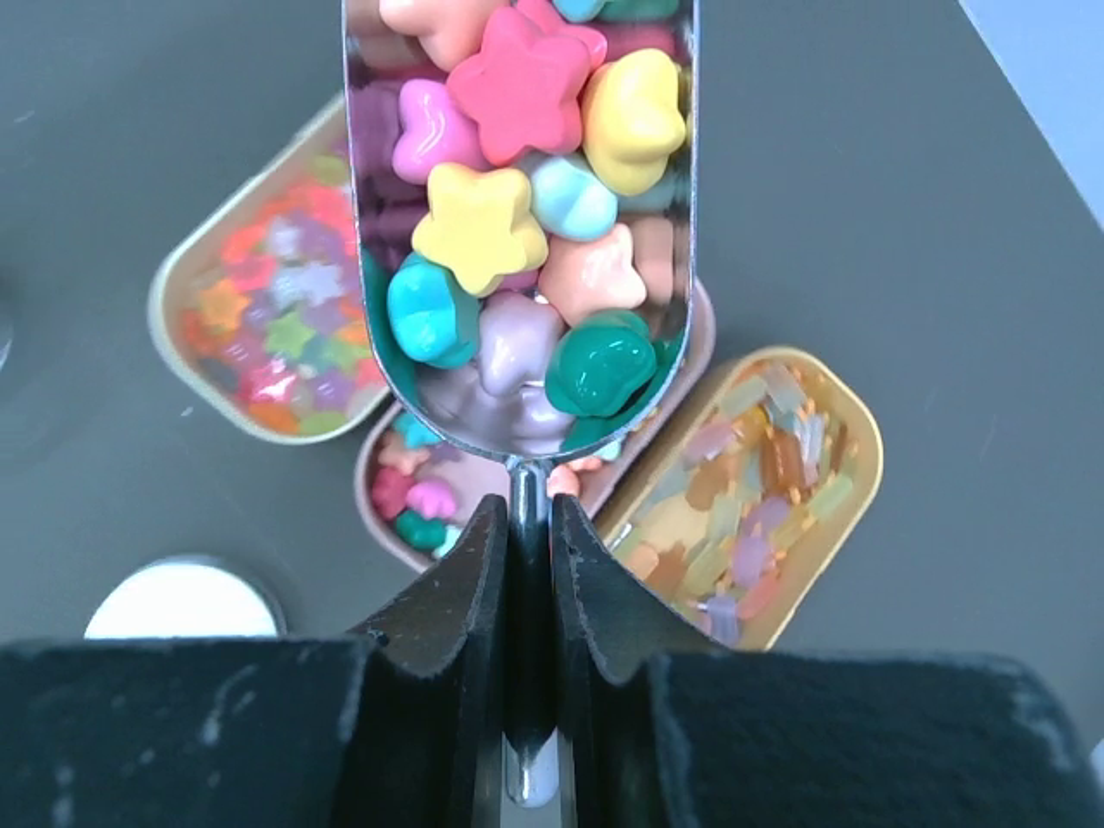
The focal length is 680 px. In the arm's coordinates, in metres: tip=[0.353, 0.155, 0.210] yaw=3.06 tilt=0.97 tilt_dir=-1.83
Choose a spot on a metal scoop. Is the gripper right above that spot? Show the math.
Metal scoop: at (514, 430)
Going straight down, the gripper lands at: (445, 488)
Gap right in the picture ≈ -0.009 m (as if seen from straight overhead; perspective puts the point's pixel right of the landing spot)
Gap up in the picture ≈ 0.016 m
Picture right, in the arm's axes = (cos(yaw), sin(yaw)) = (cos(3.06), sin(3.06)) = (-0.997, 0.082)
Picture up, in the arm's axes = (-sin(yaw), cos(yaw)) = (-0.082, -0.997)
Move = gap right · picture right + gap up · picture up = -0.009 · (-0.997, 0.082) + 0.016 · (-0.082, -0.997) = (0.008, -0.017) m
Goal = tip + move = (0.353, 0.155) + (0.008, -0.017) = (0.361, 0.138) m
Length of the move = √(0.008² + (-0.017)²) = 0.019 m
Lined up (within 0.02 m)? 0.019 < 0.02, so yes
